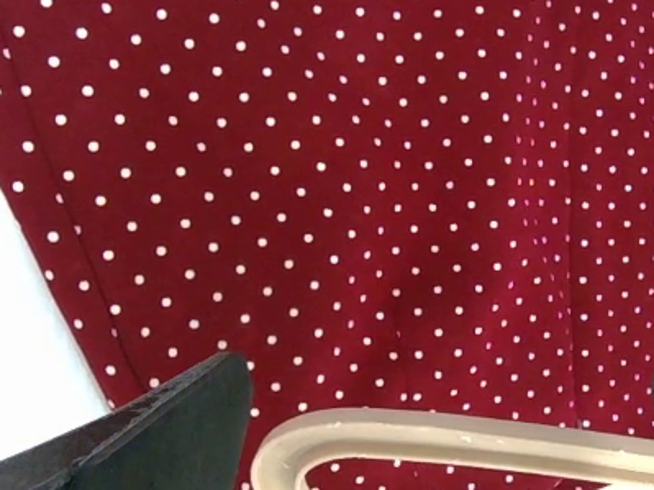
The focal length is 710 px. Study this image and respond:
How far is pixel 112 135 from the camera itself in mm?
245

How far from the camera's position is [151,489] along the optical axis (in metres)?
0.106

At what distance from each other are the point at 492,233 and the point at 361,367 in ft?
0.255

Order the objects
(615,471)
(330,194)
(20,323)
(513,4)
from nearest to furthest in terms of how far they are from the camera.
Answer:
(615,471) → (20,323) → (330,194) → (513,4)

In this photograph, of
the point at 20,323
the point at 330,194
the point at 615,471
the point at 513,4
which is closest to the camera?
the point at 615,471

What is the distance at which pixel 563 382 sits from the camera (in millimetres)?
309

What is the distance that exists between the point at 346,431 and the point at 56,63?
14.6 centimetres

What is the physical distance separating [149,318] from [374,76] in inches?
4.87

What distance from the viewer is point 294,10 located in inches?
10.55

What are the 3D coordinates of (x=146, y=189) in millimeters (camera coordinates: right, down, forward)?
(-57, -18, 248)

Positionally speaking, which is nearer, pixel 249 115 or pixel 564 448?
pixel 564 448

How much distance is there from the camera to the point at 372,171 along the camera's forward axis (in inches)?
10.92

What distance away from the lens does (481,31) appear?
291 millimetres

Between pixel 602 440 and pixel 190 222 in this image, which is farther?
pixel 190 222

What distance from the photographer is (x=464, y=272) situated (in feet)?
0.937

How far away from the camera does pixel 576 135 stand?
31.5cm

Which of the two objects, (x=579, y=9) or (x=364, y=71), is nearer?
(x=364, y=71)

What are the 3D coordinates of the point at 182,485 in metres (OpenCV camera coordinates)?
(-0.022, 0.039, 0.117)

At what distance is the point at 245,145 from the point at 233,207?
0.023 meters

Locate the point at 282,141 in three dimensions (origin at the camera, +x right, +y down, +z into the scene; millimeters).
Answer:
(-15, -37, 264)

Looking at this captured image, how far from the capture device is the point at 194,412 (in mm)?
122

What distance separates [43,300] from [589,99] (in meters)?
0.238

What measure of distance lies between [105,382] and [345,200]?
103 mm
